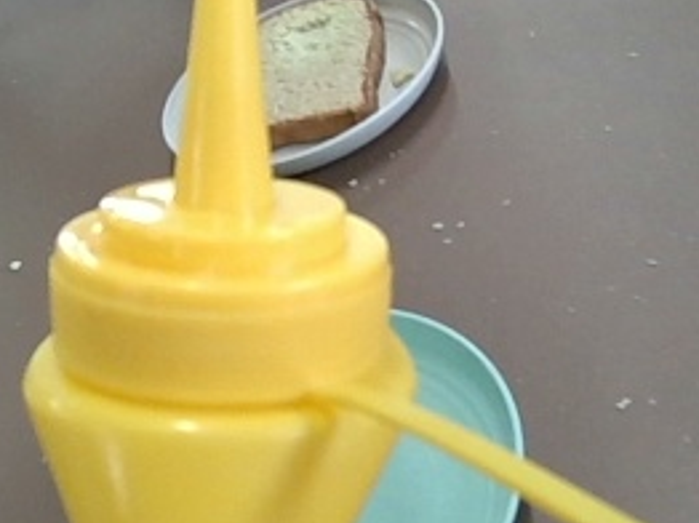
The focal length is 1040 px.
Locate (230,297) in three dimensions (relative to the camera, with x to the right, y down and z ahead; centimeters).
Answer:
(-1.2, 0.4, 10.2)

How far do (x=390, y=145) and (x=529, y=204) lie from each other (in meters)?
0.115

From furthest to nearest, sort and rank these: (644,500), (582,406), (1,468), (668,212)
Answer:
1. (1,468)
2. (668,212)
3. (582,406)
4. (644,500)

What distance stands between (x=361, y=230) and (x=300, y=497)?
3.0 cm

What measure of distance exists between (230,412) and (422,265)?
0.444m

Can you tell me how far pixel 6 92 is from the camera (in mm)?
891

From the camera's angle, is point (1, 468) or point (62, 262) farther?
point (1, 468)

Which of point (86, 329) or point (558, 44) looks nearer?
point (86, 329)

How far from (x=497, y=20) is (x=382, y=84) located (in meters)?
0.089

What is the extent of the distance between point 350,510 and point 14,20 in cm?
99.4

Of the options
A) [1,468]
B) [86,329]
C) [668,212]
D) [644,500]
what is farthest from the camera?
[1,468]

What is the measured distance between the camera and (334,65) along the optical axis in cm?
68.1

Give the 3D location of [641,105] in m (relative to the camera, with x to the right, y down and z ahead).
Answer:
(0.161, -0.086, 0.579)

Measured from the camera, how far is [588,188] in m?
0.545

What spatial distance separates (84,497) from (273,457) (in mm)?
21

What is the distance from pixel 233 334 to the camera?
4.02 inches

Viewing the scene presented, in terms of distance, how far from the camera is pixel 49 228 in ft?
2.313

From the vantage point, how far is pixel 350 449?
0.109m

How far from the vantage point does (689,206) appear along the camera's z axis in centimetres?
51.0

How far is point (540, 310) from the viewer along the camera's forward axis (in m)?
0.494

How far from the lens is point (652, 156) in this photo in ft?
1.788

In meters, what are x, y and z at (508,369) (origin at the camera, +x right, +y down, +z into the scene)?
(0.072, 0.050, 0.476)

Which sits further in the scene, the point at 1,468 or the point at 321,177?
the point at 321,177
